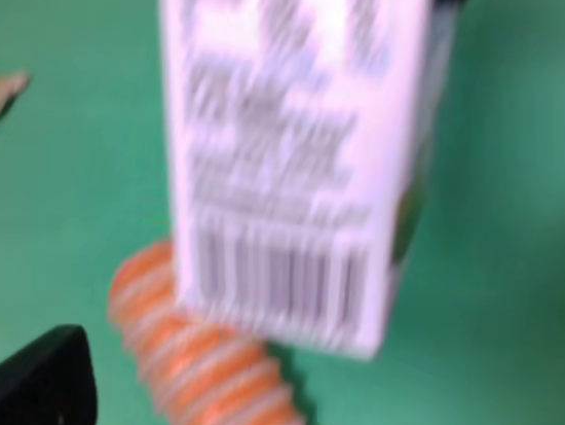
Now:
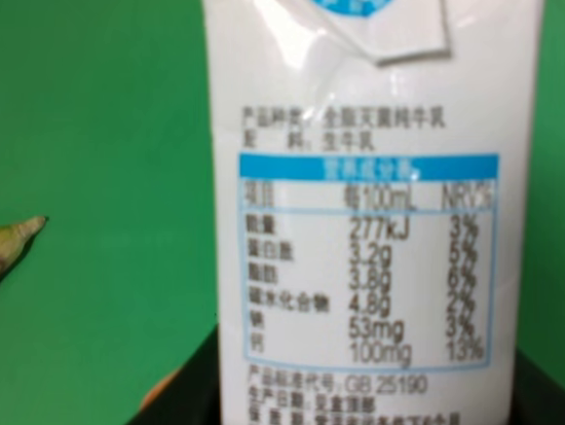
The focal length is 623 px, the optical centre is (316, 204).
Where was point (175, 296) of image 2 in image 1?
[152, 176]
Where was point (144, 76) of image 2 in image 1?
out of view
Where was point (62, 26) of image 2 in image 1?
out of view
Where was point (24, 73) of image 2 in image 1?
out of view
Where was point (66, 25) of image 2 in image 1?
out of view
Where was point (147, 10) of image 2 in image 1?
out of view
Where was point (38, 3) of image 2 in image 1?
out of view
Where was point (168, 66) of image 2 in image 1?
out of view
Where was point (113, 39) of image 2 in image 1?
out of view
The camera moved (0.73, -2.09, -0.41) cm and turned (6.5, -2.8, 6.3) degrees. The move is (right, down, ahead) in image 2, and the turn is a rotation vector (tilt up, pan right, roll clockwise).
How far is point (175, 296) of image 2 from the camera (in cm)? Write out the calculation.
Match in image 1: (152, 176)
Lens distortion: small
With the camera's turn undone = (152, 176) rotated by (-6.5, 2.8, -6.3) degrees = (186, 263)
Disparity in y = 263 - 296 = -33 px
Pixels from centre = 263 - 204 = 59 px
Depth = (focal length × move down - pixels from centre × move ahead) / disparity = (623 × (-2.09) - 59 × (-0.41)) / (-33) = (-1302.07 - (-24.19)) / (-33) = -1277.88 / (-33) = 38.7 cm
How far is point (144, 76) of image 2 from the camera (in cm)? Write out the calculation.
Match in image 1: out of view, so can't triangulate
Estimated depth ≈ 47.4 cm
